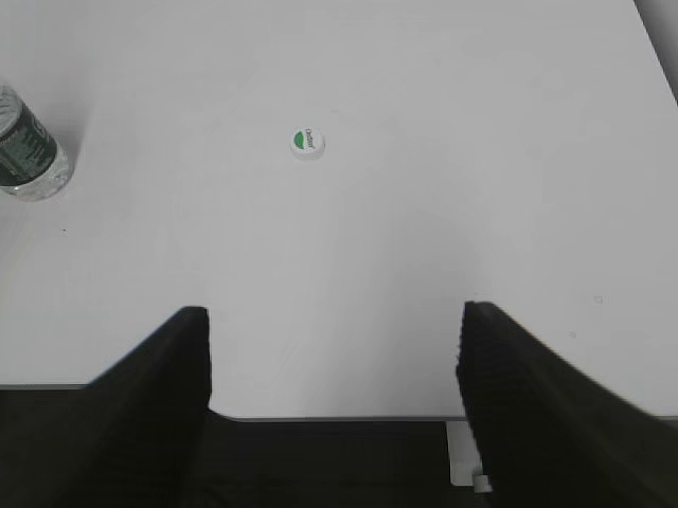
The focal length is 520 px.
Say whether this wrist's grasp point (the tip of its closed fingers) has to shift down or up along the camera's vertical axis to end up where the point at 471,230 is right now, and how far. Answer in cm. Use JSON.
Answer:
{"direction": "up", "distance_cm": 2.9}

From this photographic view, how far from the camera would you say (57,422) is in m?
0.075

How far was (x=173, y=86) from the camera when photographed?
519 mm

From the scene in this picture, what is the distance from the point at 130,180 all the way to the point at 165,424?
0.409 metres

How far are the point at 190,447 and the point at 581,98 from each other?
50.1 cm

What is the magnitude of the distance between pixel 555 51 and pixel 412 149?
0.641 ft

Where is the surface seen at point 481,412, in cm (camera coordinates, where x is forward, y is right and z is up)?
(10.7, 2.9, -3.6)

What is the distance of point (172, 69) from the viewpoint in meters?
0.530

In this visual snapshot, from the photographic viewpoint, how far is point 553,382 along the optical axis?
8.4cm

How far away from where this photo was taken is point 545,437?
78 millimetres

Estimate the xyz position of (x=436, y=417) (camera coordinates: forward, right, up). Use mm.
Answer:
(359, 66, -126)

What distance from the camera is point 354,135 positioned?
0.484 m

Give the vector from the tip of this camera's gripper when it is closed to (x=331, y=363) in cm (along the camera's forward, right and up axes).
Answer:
(25.7, -0.6, -6.8)

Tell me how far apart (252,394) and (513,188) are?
0.895 feet

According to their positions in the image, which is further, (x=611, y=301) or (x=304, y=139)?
(x=304, y=139)

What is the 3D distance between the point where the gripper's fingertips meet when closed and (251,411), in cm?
26.7

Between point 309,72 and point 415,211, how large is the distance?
19.2 centimetres

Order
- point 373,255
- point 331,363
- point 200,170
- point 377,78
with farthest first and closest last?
point 377,78, point 200,170, point 373,255, point 331,363

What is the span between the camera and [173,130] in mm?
490

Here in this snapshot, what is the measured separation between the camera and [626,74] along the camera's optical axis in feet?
1.684

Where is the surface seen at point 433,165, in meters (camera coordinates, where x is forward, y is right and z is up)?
(0.464, 0.083, 0.062)

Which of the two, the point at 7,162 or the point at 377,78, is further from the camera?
the point at 377,78

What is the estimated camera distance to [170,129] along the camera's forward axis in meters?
0.491

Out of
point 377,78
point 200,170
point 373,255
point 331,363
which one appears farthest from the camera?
point 377,78

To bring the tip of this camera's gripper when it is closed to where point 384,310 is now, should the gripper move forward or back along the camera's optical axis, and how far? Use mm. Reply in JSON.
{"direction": "forward", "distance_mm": 276}

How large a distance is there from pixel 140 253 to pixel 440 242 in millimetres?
245

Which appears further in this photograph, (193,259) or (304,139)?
(304,139)
